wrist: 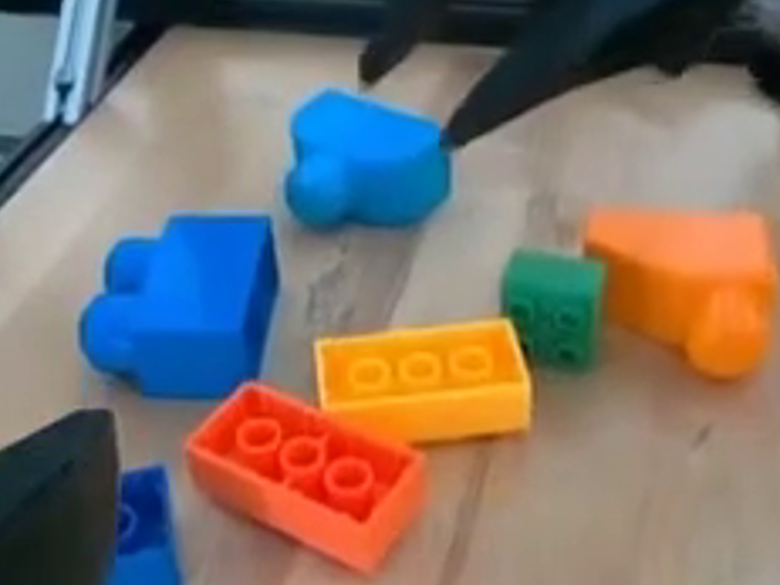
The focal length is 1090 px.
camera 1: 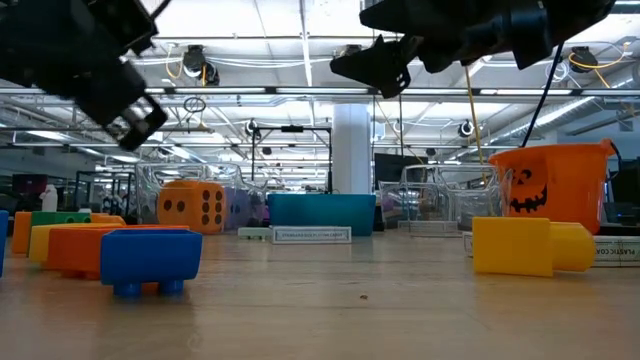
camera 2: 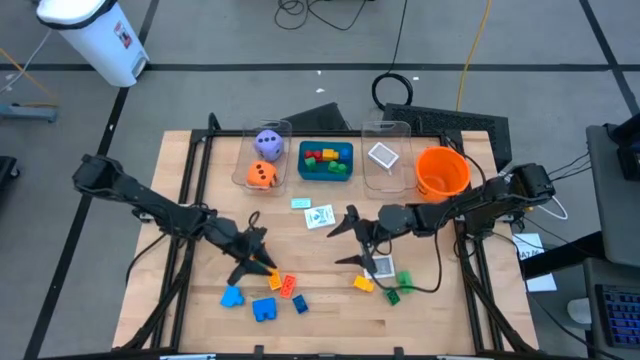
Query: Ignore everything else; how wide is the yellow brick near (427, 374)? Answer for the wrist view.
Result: about 3.8 centimetres
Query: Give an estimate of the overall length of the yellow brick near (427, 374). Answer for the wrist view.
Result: about 6.7 centimetres
